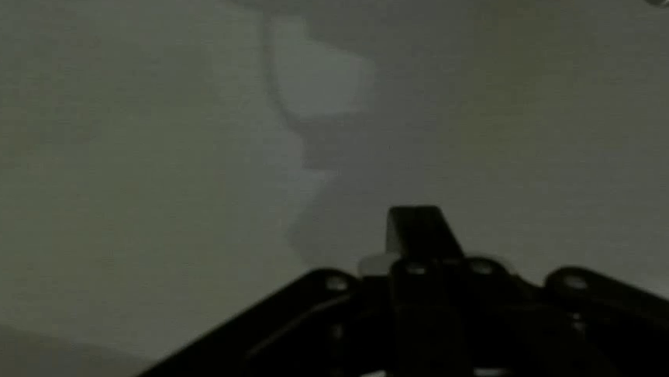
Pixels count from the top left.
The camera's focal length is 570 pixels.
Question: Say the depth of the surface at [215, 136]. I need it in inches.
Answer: 14.3 in

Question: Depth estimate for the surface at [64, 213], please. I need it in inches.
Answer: 13.7 in

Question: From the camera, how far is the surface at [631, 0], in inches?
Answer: 14.8 in

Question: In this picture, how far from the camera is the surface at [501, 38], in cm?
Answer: 37.2 cm

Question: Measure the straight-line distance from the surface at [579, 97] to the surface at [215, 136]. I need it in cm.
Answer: 23.9 cm

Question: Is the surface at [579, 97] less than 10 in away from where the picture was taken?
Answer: No

